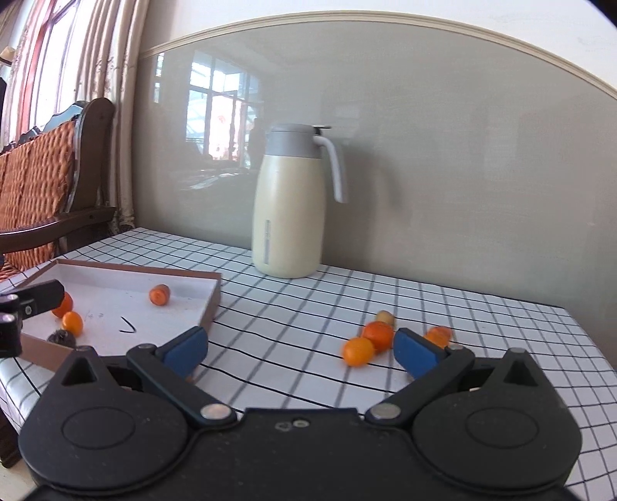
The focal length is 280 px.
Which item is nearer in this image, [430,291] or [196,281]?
[196,281]

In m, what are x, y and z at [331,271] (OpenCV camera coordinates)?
(0.060, 0.018, 0.562)

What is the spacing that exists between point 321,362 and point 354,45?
59.0 cm

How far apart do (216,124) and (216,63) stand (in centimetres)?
16.7

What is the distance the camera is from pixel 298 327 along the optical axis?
0.377 meters

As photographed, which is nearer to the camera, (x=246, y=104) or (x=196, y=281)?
(x=196, y=281)

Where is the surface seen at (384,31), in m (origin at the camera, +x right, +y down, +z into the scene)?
(0.172, -0.476, 0.433)

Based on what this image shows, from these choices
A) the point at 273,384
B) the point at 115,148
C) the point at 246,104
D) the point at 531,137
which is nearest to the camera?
the point at 273,384

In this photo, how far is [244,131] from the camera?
0.602m

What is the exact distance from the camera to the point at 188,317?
1.209ft

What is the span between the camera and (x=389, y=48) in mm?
445

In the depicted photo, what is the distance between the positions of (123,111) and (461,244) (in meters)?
0.938

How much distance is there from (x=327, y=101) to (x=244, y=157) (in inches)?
8.93

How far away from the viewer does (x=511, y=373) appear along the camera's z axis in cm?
6.8

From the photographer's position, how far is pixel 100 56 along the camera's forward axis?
1.862ft

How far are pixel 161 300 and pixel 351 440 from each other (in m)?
0.387

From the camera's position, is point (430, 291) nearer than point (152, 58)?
Yes

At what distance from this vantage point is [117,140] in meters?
0.670

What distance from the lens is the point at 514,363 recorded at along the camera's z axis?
69 mm

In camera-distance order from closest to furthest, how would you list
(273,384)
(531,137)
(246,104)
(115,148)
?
(273,384)
(531,137)
(246,104)
(115,148)

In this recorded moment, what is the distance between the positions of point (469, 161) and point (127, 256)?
734mm

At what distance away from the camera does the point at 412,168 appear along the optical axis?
0.513m

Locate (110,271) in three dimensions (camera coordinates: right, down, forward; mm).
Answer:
(-309, 15, 392)
